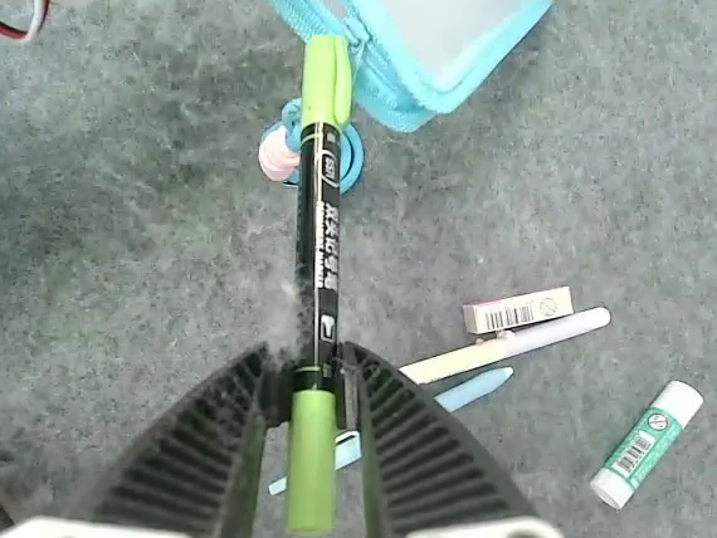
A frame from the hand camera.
Along the camera's viewing axis, the light-blue pen @ (468,391) is 311 mm out.
Measured from the camera, the eraser @ (517,311) is 313 mm away.
A straight line from the light-blue pen @ (468,391) to the eraser @ (517,311) would be 52 mm long.
The depth of the pale yellow-white pen @ (506,346) is 317 mm.
